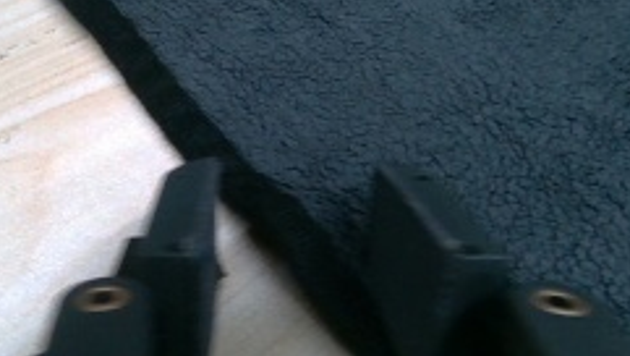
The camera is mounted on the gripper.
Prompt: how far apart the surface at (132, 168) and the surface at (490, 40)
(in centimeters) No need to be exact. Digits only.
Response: 10

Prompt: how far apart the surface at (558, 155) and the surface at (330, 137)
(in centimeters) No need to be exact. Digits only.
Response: 5

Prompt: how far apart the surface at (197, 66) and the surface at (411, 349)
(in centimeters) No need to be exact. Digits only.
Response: 9

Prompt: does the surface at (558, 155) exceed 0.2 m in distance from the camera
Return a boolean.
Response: false

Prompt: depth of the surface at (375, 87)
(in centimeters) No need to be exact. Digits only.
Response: 14

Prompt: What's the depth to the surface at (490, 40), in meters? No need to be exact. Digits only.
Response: 0.15

